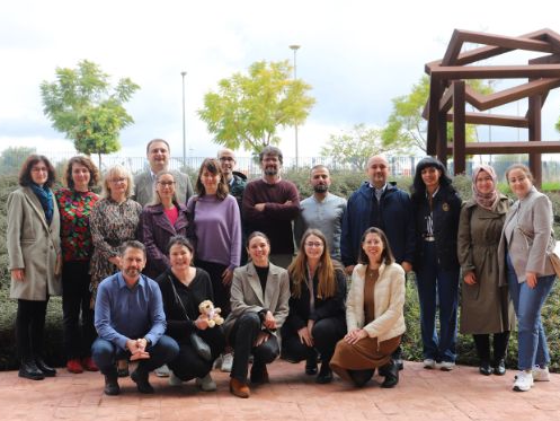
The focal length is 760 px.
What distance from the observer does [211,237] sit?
6.53m

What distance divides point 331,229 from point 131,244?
1871mm

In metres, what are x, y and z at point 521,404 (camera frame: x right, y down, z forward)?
(1.78, 1.43, 5.63)

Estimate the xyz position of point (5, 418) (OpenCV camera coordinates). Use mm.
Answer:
(-1913, 1442, 5218)

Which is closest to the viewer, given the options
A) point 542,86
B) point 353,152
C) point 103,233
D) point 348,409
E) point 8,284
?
point 348,409

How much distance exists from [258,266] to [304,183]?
21.3ft

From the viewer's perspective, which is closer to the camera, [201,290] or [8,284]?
[201,290]

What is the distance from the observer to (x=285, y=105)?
35928 mm

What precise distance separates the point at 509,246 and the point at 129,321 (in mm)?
3124

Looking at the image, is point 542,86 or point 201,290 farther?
point 542,86

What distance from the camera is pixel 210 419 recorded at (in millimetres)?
5117

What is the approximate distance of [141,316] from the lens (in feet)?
19.5

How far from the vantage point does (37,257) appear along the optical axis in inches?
255

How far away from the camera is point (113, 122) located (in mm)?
32815

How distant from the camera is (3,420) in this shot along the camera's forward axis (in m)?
5.16

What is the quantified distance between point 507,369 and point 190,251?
3.14 metres

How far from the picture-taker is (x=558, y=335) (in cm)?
762

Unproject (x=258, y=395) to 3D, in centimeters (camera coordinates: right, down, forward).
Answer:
(-17, 143, 584)

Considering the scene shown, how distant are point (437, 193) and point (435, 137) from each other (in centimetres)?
787

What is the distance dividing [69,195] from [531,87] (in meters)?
9.37

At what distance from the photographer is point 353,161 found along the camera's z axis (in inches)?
1596

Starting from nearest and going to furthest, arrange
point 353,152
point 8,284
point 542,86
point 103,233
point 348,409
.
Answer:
1. point 348,409
2. point 103,233
3. point 8,284
4. point 542,86
5. point 353,152

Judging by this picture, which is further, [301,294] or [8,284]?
[8,284]
